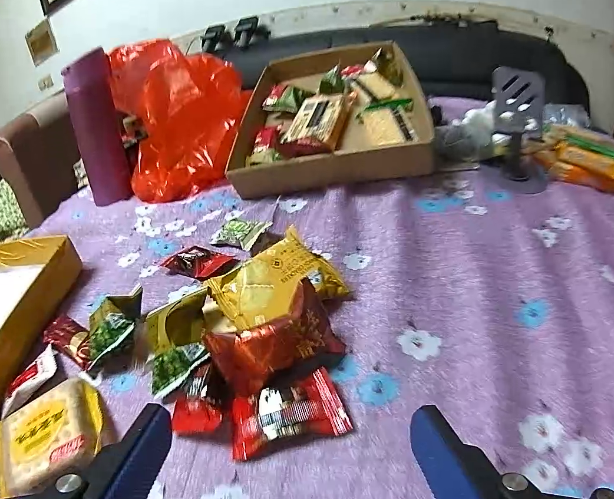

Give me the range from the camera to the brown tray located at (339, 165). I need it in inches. 13.0 inches
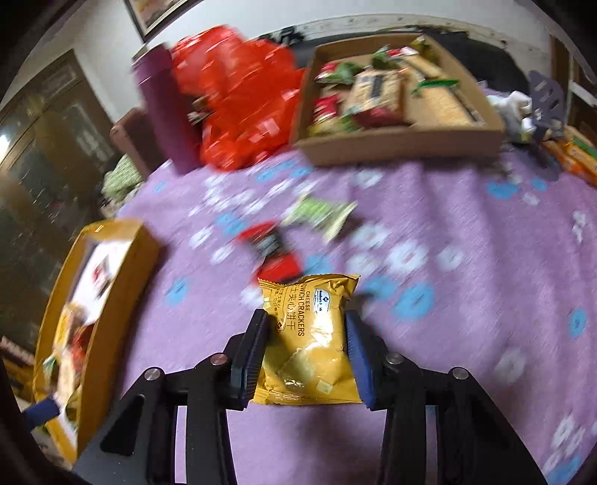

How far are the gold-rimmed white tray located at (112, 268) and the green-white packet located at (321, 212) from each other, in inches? 11.3 inches
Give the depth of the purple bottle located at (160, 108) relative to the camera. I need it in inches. 9.0 inches
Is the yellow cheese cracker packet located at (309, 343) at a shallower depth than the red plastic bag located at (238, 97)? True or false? True
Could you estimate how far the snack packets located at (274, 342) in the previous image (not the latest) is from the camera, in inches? 7.3 inches
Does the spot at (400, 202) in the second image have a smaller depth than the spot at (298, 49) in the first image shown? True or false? True
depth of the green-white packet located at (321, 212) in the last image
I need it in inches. 6.7 inches
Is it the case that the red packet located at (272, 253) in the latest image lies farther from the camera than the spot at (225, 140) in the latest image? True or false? False
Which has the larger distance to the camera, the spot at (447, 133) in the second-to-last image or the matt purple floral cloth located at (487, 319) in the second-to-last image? The spot at (447, 133) in the second-to-last image
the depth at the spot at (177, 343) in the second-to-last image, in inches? 7.9 inches
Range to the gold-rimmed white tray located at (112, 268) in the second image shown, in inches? 9.2 inches
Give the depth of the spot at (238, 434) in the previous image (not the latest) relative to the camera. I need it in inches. 6.7 inches
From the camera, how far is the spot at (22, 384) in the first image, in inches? 8.0 inches
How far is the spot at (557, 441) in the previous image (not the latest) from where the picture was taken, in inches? 5.5 inches
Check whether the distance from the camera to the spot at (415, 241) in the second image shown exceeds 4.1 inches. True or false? True
